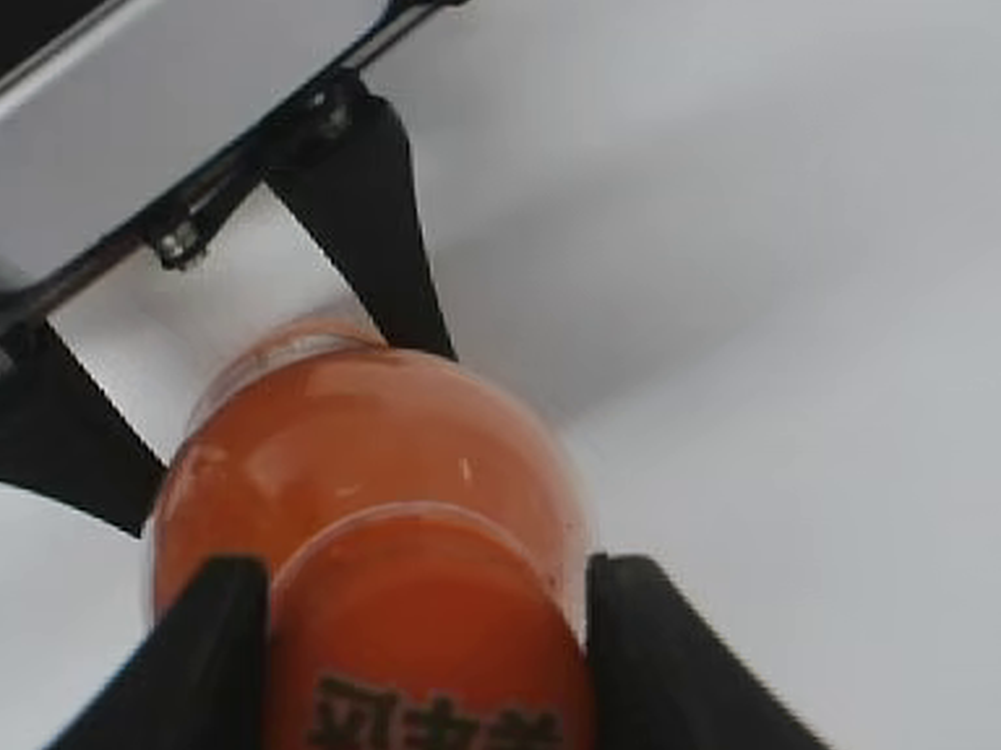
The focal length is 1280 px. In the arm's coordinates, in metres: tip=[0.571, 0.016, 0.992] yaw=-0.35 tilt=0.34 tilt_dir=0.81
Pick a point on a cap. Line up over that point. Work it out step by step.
Cap: at (431, 733)
Spot straight below the gripper: (431, 658)
Error right in the picture ≈ -0.003 m
Error up in the picture ≈ 0.000 m
Picture right, in the arm's axes = (cos(yaw), sin(yaw)) = (cos(-0.35), sin(-0.35)) = (0.939, -0.343)
Picture up, in the arm's axes = (-sin(yaw), cos(yaw)) = (0.343, 0.939)
Move = error right * picture right + error up * picture up = -0.003 * (0.939, -0.343) + 0.000 * (0.343, 0.939) = (-0.003, 0.001) m
New position = tip + move = (0.571, 0.016) + (-0.003, 0.001) = (0.568, 0.017) m
Distance to move = sqrt((-0.003)^2 + 0.001^2) = 0.003 m
Already lined up (within 0.02 m)? 0.003 < 0.02, so yes
